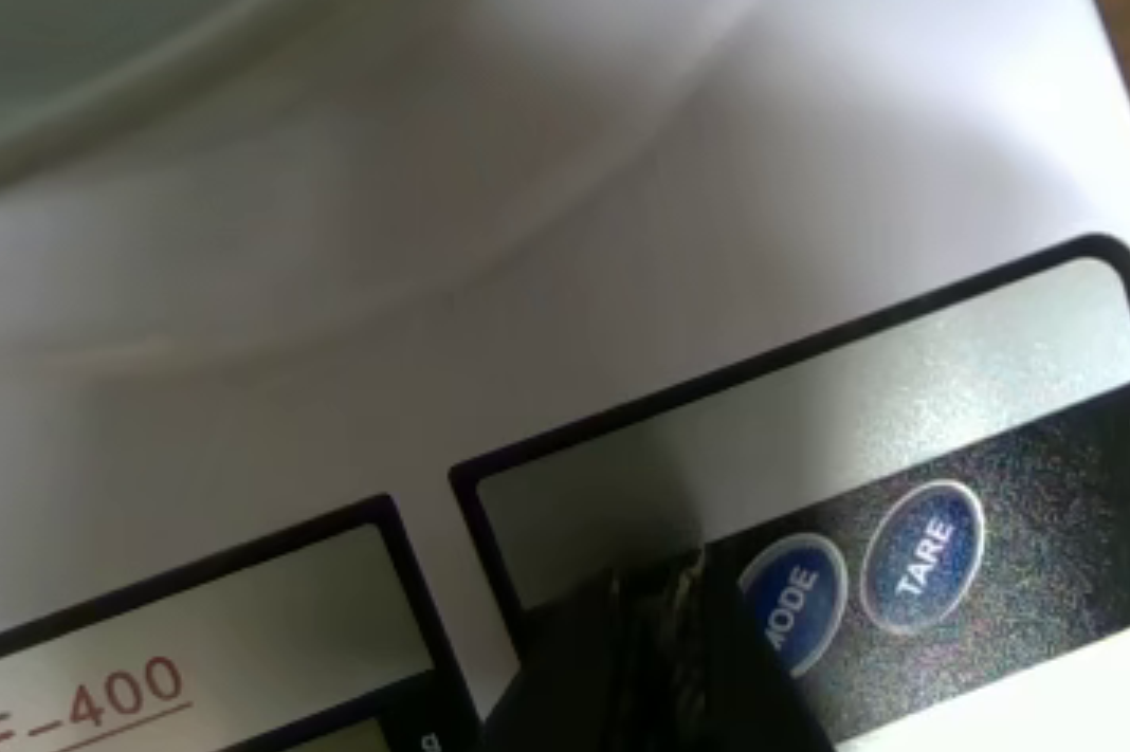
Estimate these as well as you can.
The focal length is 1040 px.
Q1. What's the grasp width for the TARE button @ column 925, row 550? Measure in centimeters. Format: JSON
A1. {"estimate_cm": 1.1}

Q2. How far does the TARE button @ column 925, row 550 extend at its longest? Measure in centimeters. Format: JSON
A2. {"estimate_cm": 1.6}

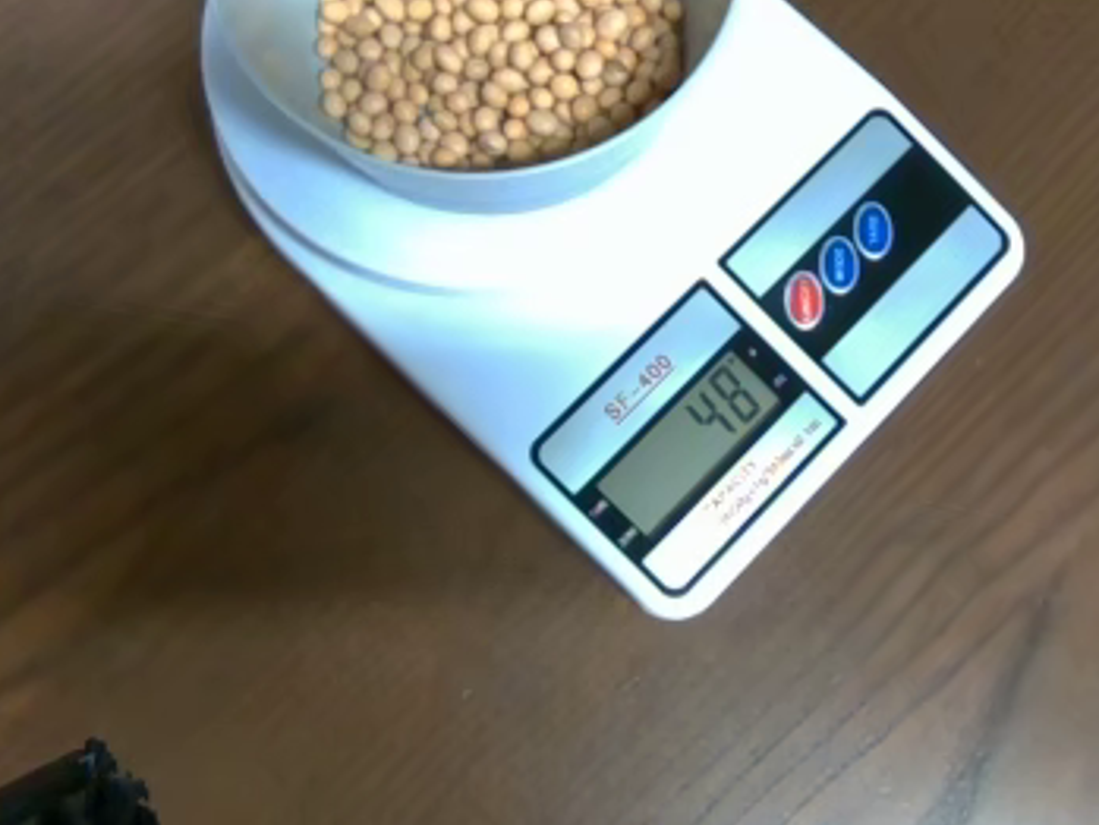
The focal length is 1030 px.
Q3. What's the grasp width for the display @ column 725, row 404? Measure in centimeters. Format: JSON
A3. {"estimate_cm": 2.0}

Q4. How far does the display @ column 725, row 404 extend at its longest? Measure in centimeters. Format: JSON
A4. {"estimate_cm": 5.1}

